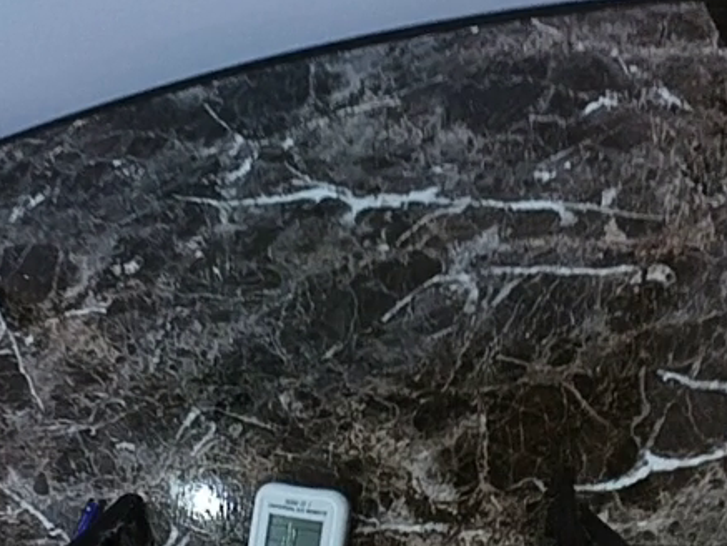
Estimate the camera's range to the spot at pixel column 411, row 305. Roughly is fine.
Its depth is about 32 centimetres.
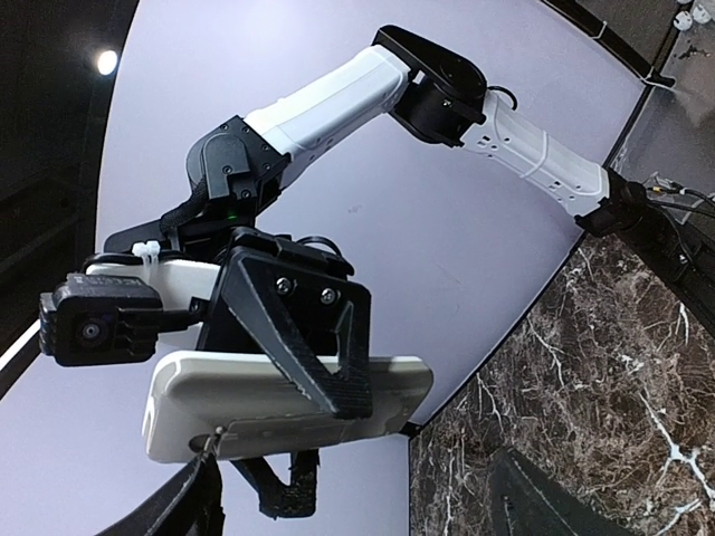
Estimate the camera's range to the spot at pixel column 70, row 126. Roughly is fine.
Its depth is about 206 centimetres.
